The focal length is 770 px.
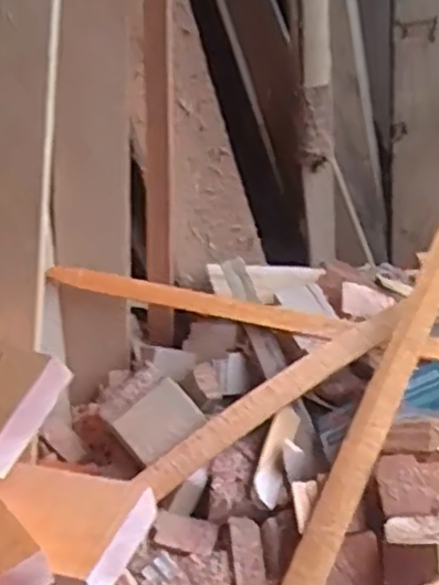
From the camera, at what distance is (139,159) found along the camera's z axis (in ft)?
2.900

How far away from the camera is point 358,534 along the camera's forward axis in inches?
25.87

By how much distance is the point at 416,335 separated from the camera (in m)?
0.761

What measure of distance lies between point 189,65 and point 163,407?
1.353 ft

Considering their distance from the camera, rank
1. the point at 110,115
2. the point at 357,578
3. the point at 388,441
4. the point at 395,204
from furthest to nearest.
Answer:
the point at 395,204, the point at 110,115, the point at 388,441, the point at 357,578

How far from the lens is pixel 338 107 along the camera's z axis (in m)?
1.038

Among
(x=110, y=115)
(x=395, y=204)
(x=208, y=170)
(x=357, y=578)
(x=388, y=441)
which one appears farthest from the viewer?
(x=395, y=204)

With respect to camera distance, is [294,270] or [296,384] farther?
[294,270]

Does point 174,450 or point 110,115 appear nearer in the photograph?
point 174,450

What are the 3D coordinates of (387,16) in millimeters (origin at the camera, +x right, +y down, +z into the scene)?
(212, -347, 981)

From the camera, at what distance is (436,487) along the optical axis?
660 millimetres

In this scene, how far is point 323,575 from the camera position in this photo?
63.8 centimetres

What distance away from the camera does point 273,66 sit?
1.087 m

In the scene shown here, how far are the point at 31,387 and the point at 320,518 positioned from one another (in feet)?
0.908

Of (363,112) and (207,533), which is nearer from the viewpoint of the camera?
(207,533)

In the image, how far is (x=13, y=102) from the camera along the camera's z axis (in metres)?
0.774

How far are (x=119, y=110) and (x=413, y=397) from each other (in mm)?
434

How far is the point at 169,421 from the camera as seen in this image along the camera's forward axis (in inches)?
29.94

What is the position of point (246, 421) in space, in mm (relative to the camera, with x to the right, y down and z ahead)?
(26, 127, 746)

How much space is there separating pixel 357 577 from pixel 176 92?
1.874 ft

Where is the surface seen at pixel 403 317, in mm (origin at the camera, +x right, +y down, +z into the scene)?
(187, 26, 776)

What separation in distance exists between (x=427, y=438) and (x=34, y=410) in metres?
0.355

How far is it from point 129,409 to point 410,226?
20.32 inches
